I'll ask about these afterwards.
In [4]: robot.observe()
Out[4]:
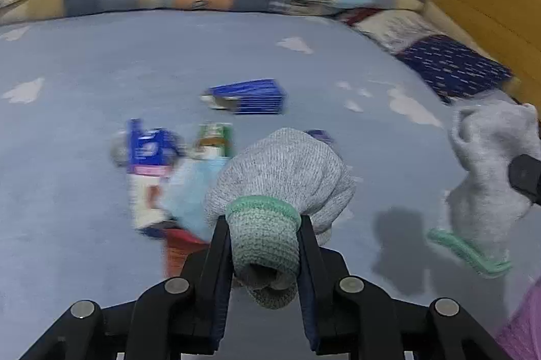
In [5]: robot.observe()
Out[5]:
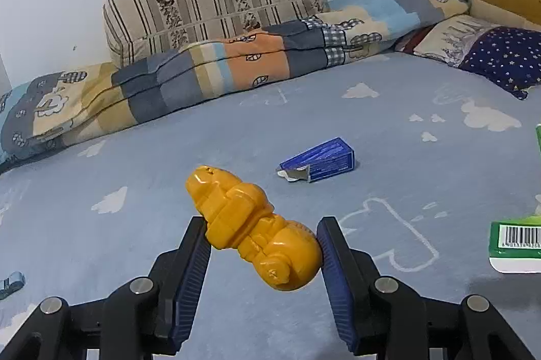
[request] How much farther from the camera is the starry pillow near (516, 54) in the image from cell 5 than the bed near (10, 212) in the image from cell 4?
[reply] 0.333 meters.
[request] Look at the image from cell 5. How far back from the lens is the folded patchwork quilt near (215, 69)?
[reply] ~0.837 meters.
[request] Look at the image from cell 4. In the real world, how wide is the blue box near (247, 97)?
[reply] ~0.048 meters.
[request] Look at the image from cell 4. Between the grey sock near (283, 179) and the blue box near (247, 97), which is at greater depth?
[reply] The blue box.
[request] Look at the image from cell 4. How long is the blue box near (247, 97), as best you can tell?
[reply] ~0.119 meters.
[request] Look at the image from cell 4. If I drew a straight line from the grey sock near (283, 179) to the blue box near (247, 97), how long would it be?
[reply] ~0.314 meters.
